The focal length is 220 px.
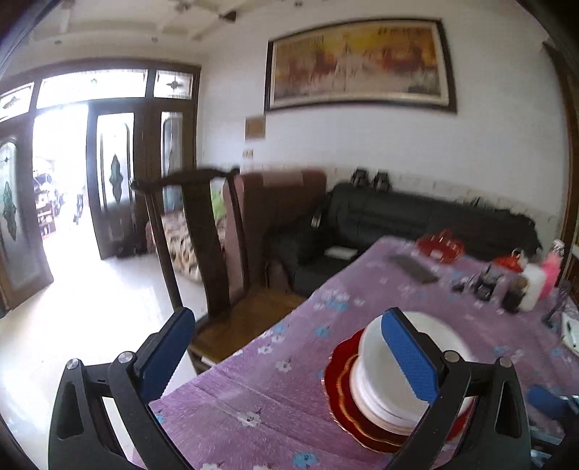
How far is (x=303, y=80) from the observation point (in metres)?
1.782

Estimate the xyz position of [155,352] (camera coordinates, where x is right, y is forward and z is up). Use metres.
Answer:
(-0.050, 0.066, -0.041)

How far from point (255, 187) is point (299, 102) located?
1259mm

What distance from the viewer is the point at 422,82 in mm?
1198

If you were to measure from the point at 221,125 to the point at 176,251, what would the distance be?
177.3cm

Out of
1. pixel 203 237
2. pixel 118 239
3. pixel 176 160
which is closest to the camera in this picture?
pixel 203 237

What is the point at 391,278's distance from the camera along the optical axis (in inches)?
19.74

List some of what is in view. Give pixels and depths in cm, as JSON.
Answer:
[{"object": "red plate", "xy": [340, 391], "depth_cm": 20.7}]

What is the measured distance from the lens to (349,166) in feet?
6.003

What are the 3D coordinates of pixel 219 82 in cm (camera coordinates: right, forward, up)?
(-94.7, 236.3, 221.2)

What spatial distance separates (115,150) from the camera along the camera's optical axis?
1.933 meters

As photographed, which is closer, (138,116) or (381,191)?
(381,191)

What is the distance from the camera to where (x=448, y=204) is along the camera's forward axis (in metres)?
1.307

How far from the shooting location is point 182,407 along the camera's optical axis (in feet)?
0.603

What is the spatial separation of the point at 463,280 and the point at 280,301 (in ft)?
2.202

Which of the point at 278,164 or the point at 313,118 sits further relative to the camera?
the point at 278,164

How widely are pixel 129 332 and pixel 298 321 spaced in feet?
4.908

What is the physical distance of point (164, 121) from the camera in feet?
7.671
